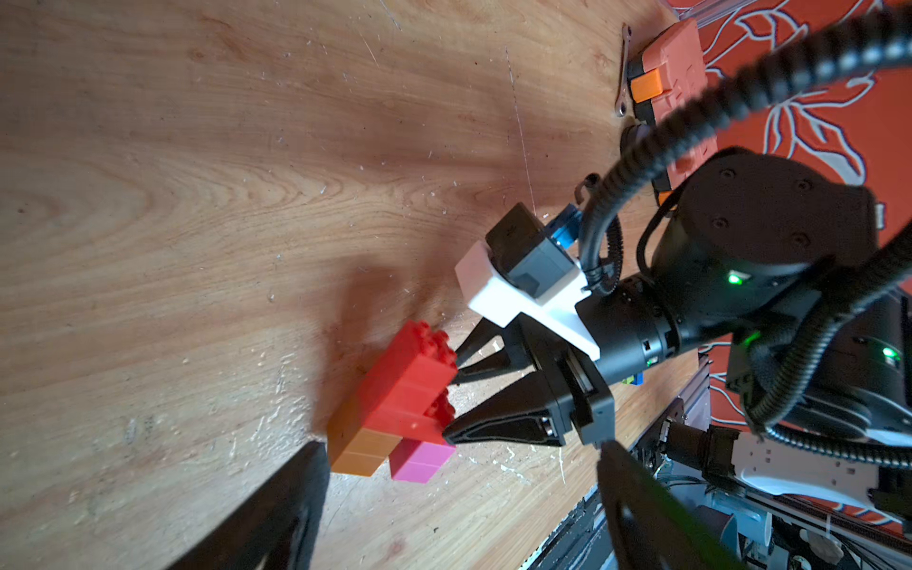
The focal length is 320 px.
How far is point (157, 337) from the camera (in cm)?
16.8
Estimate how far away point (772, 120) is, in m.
0.649
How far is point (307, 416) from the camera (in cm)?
21.4
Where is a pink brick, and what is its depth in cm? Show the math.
Position in the image: (419, 459)
Edge pixels: (389, 458), (443, 464)
Size in pixels = sqrt((443 - 389)^2 + (464 - 458)^2) = 54 px
True size: about 4.0 cm
Depth = focal length * true size / size in pixels = 320 * 4.0 / 54 = 23.7 cm
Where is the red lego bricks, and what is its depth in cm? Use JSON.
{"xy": [410, 385], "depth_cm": 19.5}
